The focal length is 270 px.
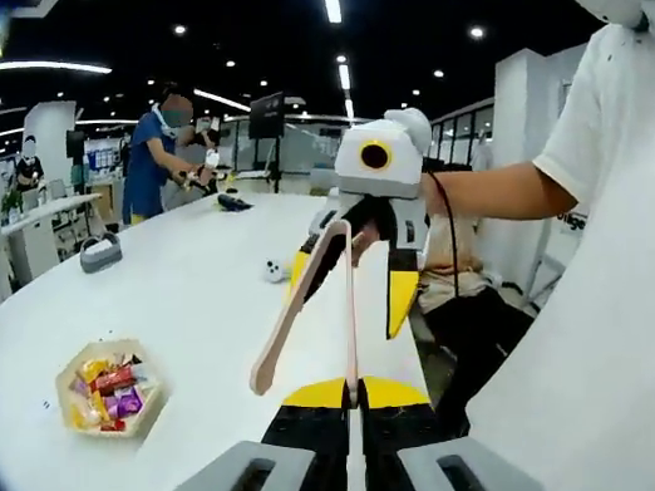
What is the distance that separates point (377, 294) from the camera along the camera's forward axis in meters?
0.633

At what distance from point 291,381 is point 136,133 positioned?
5.042ft

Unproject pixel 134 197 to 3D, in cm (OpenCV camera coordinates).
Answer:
(-111.5, -27.9, 122.2)

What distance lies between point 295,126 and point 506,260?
5.425 m

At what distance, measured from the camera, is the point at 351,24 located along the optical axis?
2563mm

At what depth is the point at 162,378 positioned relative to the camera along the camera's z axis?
322 mm

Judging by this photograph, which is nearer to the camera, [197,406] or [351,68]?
[197,406]

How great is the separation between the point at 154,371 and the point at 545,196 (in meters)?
0.654

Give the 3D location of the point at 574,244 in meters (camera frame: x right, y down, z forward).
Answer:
(1.378, -0.020, 1.015)

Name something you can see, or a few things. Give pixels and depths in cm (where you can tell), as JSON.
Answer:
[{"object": "white table", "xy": [191, 296], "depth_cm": 55.7}, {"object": "hexagonal tray", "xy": [63, 387]}]

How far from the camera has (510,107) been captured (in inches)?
79.90

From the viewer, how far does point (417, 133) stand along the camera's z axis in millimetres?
213

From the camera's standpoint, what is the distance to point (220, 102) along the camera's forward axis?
5.089 meters

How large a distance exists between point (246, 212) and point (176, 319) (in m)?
0.922

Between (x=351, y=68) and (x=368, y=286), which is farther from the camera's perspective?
(x=351, y=68)

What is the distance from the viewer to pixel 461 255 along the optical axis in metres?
1.145

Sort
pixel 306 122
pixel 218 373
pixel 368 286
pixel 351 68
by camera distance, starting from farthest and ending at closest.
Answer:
1. pixel 306 122
2. pixel 351 68
3. pixel 368 286
4. pixel 218 373

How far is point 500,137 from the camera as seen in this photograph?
230.5 cm
